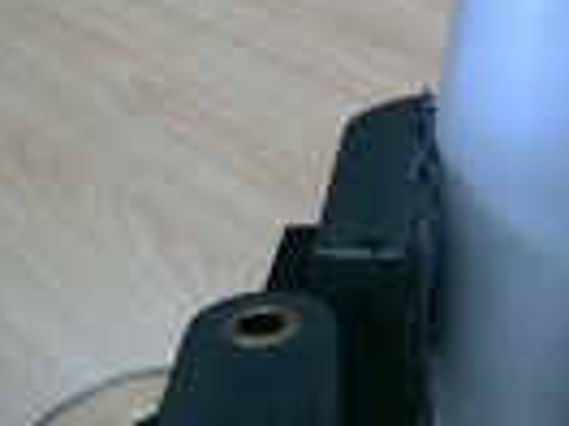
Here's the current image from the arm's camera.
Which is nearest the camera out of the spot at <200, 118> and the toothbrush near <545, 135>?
The toothbrush near <545, 135>
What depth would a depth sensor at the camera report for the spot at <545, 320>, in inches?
~3.5 inches
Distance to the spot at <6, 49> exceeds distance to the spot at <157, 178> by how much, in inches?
~2.9 inches
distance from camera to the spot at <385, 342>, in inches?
~3.0 inches
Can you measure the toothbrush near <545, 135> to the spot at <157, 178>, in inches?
~13.2 inches
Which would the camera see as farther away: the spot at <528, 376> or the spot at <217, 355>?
The spot at <528, 376>
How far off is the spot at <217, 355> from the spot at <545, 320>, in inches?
~1.4 inches
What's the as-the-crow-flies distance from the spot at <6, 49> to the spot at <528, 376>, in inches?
~17.1 inches
